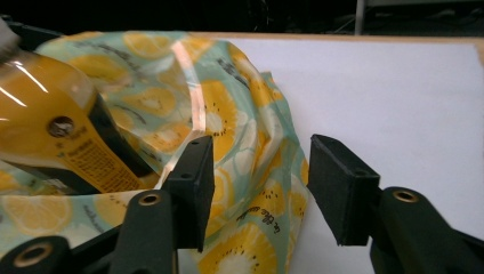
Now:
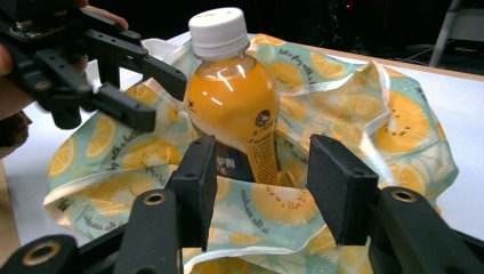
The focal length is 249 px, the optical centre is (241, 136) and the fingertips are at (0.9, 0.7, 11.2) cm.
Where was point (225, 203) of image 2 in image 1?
[73, 225]
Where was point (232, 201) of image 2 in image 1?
[78, 220]
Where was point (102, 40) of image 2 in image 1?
out of view
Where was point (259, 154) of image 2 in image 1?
[89, 166]
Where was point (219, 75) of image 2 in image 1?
out of view
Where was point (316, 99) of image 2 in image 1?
[169, 83]
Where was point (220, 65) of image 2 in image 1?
out of view
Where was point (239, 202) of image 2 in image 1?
[85, 220]
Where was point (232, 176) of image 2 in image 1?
[71, 196]
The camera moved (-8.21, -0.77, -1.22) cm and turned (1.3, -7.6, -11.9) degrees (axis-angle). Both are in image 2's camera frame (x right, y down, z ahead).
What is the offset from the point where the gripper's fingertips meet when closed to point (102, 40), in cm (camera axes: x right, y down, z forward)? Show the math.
Same point in image 1: out of view, so can't triangulate
Estimated depth ≈ 19.6 cm
Right of the camera ≈ -11.1 cm
Down from the camera ≈ -7.7 cm
Offset = (right, down, depth) - fingertips = (-11.1, -7.7, 19.6) - (0.9, 0.7, 11.2) = (-12.0, -8.4, 8.4) cm
If I closed now, would that point be between the fingertips? no
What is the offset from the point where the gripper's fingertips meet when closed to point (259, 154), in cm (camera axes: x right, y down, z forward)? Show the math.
Same point in image 1: (89, 166)
Lens distortion: small
Without the rotation = (89, 166) rotated by (-1.3, 7.6, 11.9) degrees = (128, 143)
Disparity in x = 128 - 259 = -131 px
Pixels from centre = 128 - 241 = -113 px
Depth = (focal length * move right - pixels from centre * move ahead) / disparity = (249 * (-8.21) - (-113) * (-1.22)) / (-131) = (-2044.29 - 137.86) / (-131) = -2182.15 / (-131) = 16.7 cm
Right of the camera = (x - centre x) * depth / focal length = (259 - 241) * 16.7 / 249 = 1.2 cm
Down from the camera = (y - centre y) * depth / focal length = (154 - 136) * 16.7 / 249 = 1.2 cm
Offset = (right, down, depth) - fingertips = (1.2, 1.2, 16.7) - (0.9, 0.7, 11.2) = (0.3, 0.5, 5.5) cm
If I closed now, would that point be between the fingertips? no
